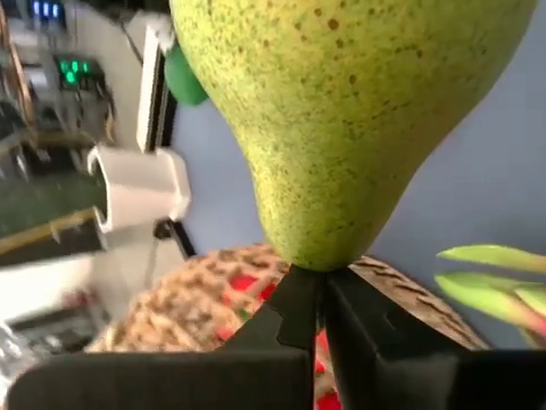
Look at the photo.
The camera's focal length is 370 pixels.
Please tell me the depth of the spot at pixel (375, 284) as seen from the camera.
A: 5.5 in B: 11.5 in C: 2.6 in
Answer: B
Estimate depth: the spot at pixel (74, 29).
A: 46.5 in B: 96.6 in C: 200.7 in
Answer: C
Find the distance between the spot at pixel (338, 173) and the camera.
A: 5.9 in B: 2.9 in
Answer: B
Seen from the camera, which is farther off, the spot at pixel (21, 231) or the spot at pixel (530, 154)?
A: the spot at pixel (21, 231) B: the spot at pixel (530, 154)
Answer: A
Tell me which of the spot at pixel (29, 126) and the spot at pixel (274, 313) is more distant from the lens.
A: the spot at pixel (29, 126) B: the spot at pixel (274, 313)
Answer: A
